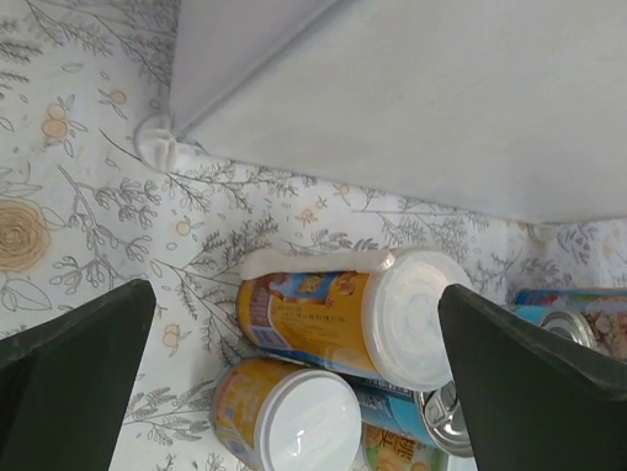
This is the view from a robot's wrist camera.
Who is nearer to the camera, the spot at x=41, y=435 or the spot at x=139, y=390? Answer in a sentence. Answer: Checking the spot at x=41, y=435 against the spot at x=139, y=390, the one with less depth is the spot at x=41, y=435.
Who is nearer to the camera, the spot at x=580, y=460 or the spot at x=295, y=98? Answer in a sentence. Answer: Checking the spot at x=580, y=460 against the spot at x=295, y=98, the one with less depth is the spot at x=580, y=460.
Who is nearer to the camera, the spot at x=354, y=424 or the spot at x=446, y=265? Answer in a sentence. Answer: Checking the spot at x=354, y=424 against the spot at x=446, y=265, the one with less depth is the spot at x=446, y=265.
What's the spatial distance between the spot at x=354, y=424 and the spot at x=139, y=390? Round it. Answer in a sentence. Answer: The Euclidean distance from the spot at x=354, y=424 to the spot at x=139, y=390 measures 0.13 metres.
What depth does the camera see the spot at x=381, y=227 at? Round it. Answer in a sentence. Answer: The distance between the lens and the spot at x=381, y=227 is 0.40 metres.
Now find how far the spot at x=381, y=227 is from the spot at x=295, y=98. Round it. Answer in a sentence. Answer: The distance of the spot at x=295, y=98 from the spot at x=381, y=227 is about 0.20 metres.
